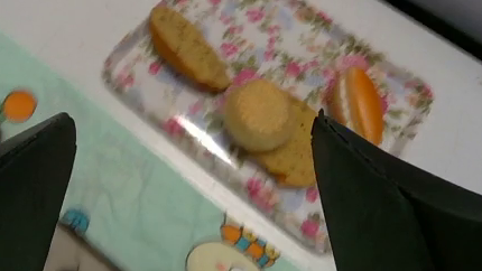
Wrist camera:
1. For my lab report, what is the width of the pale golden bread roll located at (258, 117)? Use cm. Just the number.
6.1
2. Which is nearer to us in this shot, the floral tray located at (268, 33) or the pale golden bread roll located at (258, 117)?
pale golden bread roll
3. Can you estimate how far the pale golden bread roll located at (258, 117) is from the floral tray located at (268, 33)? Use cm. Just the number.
13.5
